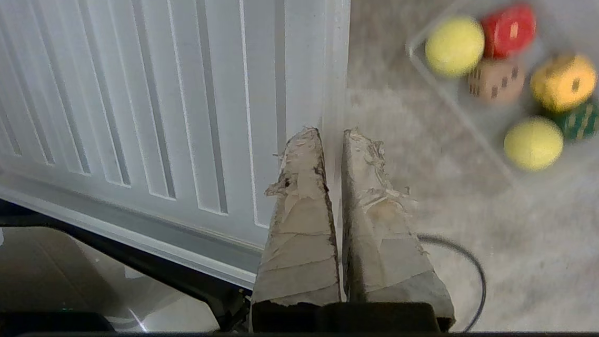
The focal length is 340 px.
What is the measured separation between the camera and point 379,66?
437mm

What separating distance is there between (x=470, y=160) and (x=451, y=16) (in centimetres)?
20.1

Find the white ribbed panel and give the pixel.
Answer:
[121,76]

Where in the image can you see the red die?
[509,29]

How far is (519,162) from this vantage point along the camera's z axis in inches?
17.08

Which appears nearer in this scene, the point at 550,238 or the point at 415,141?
the point at 415,141

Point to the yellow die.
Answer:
(563,81)

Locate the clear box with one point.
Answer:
(585, 2)

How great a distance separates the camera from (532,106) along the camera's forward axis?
44.6cm

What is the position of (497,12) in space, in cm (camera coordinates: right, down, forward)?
(24.3, -19.1, 40.4)

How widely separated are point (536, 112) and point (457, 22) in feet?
0.626

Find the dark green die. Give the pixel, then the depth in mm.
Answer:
(581,119), 402 mm

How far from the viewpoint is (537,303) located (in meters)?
0.595

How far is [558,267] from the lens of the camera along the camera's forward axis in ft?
1.831

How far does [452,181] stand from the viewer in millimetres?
500

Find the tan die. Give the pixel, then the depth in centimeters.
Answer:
(495, 80), 38.9 centimeters

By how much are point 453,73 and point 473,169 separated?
16.6 centimetres

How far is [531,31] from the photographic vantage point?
1.216 ft

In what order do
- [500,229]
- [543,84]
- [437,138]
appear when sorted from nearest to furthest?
[543,84]
[437,138]
[500,229]

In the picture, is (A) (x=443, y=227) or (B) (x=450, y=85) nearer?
(B) (x=450, y=85)

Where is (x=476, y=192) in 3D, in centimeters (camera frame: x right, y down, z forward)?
(26.6, 3.6, 50.5)

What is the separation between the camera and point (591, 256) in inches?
21.54

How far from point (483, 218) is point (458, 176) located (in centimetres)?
8.9
